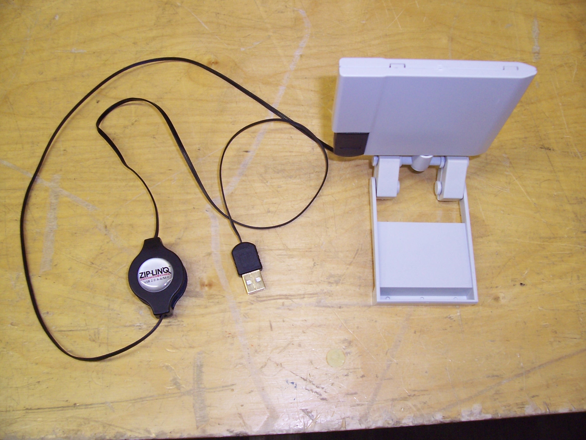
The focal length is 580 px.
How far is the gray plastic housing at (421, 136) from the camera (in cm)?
33.5
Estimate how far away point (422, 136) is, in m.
0.286
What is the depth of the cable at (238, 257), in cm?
39.5
